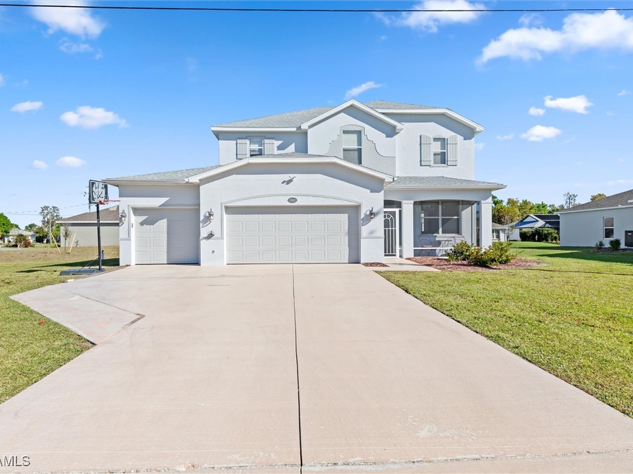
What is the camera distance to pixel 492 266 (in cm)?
1416

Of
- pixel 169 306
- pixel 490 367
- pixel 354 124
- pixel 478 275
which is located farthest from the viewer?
pixel 354 124

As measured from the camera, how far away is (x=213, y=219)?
15.0m

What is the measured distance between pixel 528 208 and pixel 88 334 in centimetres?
7459

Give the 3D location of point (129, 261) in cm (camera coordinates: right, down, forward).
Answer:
(-771, 103, 1553)

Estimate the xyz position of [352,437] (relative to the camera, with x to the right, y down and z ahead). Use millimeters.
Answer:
(302, 1673, 3184)

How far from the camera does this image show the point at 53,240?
34.9m

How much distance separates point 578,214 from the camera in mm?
28692

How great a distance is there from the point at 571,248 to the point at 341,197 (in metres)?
20.3

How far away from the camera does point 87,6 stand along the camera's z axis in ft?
30.7

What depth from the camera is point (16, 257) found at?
2467 cm

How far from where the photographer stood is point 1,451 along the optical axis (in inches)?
118

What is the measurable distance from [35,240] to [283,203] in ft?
209

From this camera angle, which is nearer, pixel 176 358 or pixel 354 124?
pixel 176 358

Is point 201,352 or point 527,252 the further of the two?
point 527,252

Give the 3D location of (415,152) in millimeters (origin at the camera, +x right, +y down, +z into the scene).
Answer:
(5251, -4477, 20277)

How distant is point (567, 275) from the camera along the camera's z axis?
39.4 feet

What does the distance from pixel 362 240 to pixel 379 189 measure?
7.15 ft

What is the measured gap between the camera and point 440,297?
8.60 metres

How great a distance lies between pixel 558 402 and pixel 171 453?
3.59 meters

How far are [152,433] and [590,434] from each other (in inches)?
145

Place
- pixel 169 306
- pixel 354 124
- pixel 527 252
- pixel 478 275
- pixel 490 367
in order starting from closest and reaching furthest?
pixel 490 367, pixel 169 306, pixel 478 275, pixel 354 124, pixel 527 252

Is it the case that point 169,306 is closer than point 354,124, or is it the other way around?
point 169,306
